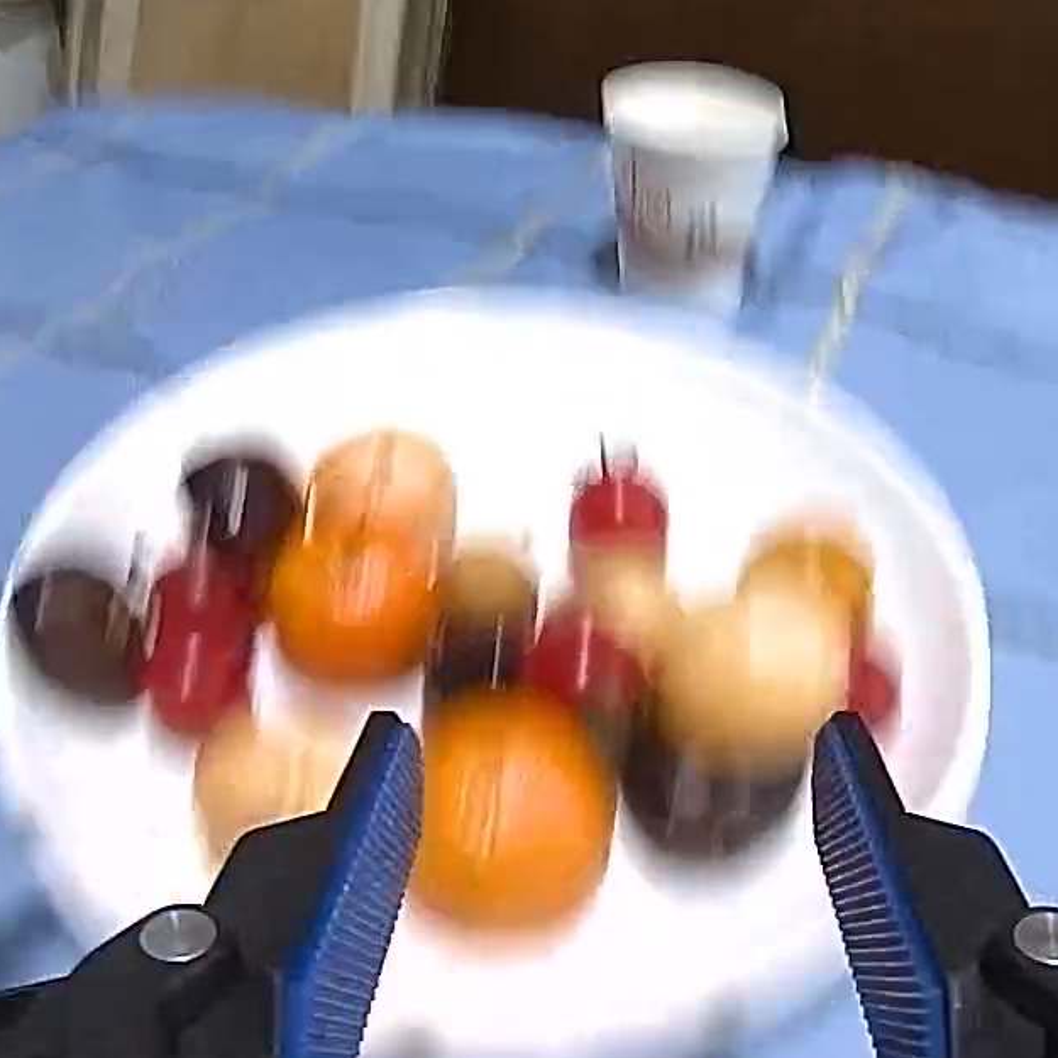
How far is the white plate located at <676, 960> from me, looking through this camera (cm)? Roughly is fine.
20 cm or so.
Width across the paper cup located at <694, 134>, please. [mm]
roughly 61 mm
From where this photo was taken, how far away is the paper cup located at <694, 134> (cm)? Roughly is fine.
The camera is 38 cm from the paper cup located at <694, 134>.
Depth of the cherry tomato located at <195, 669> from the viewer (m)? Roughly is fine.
I'd estimate 0.23 m.
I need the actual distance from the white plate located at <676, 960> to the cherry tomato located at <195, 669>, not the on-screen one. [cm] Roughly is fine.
Straight line: 13 cm.
